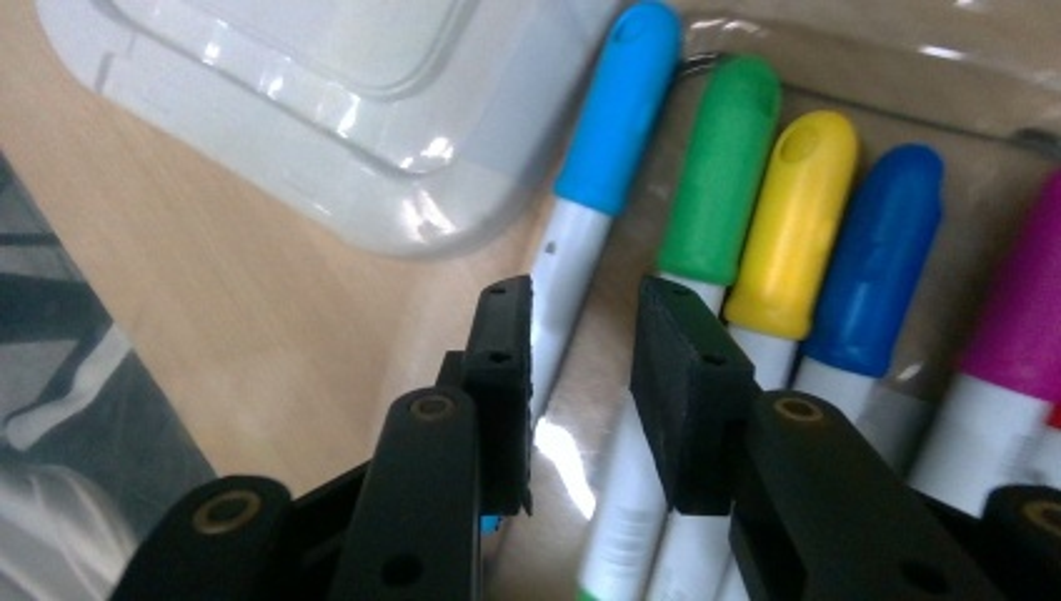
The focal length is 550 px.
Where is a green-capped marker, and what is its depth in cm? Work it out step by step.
Position in the image: (719, 176)
Opposite edges: (685, 159), (762, 180)
Apparent size = √((762 − 685)² + (180 − 159)²) = 80 px
Actual size ≈ 1.7 cm
Depth = focal length × actual size ÷ apparent size = 550 × 1.7 ÷ 80 = 11.7 cm
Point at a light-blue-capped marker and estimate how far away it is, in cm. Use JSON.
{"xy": [614, 123], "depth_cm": 12.3}
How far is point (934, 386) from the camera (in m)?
0.128
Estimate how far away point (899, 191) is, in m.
0.108
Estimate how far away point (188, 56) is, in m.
0.161
